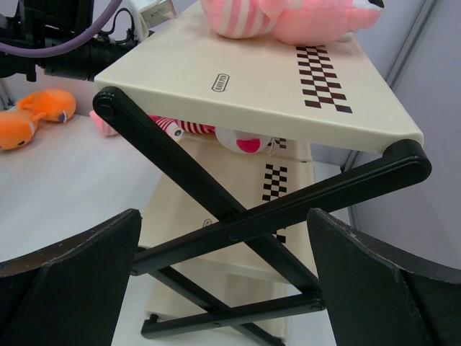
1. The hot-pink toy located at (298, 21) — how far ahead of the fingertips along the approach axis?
226 mm
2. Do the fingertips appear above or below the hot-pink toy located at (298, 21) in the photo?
below
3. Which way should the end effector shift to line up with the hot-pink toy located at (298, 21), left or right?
right
